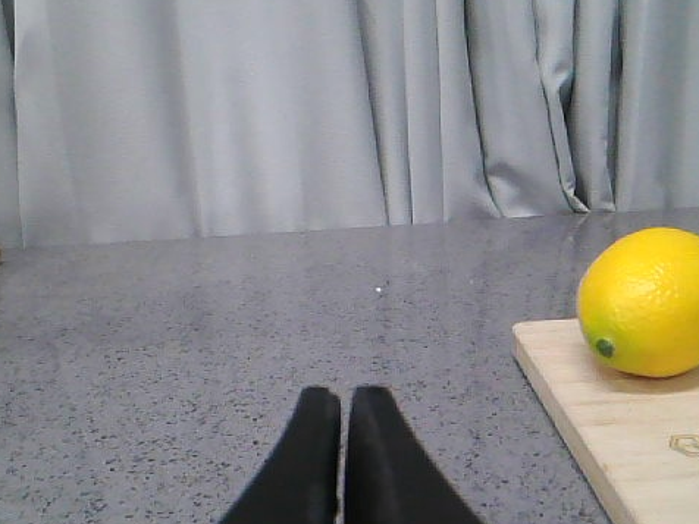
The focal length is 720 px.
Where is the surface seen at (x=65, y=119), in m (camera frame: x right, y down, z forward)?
(-0.281, -0.141, 0.713)

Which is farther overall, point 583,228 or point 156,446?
point 583,228

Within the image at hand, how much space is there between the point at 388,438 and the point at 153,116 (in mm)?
678

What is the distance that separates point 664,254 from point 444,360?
142mm

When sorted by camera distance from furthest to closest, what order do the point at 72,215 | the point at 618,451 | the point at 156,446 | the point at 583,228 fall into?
the point at 72,215 → the point at 583,228 → the point at 156,446 → the point at 618,451

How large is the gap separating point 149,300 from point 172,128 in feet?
0.751

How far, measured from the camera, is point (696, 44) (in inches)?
28.53

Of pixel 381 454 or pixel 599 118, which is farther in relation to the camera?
pixel 599 118

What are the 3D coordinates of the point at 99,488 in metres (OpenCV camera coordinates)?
(-0.111, 0.100, 0.327)

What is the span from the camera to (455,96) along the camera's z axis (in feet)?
2.320

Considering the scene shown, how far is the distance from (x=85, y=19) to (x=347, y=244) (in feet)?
1.082

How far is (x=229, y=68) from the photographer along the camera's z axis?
2.350 feet

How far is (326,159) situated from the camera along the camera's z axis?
0.736 meters

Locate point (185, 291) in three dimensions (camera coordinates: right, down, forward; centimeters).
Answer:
(-13.3, 2.4, 58.7)

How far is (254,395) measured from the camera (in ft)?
1.321

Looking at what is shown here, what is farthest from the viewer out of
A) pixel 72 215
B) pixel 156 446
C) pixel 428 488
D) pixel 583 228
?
pixel 72 215

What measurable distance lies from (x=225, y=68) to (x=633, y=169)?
1.383 ft

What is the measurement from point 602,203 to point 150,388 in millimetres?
510

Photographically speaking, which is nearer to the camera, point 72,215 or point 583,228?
point 583,228

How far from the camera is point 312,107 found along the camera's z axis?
0.722 m

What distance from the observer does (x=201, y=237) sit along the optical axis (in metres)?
0.751

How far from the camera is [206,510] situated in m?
0.307

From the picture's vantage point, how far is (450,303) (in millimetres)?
520
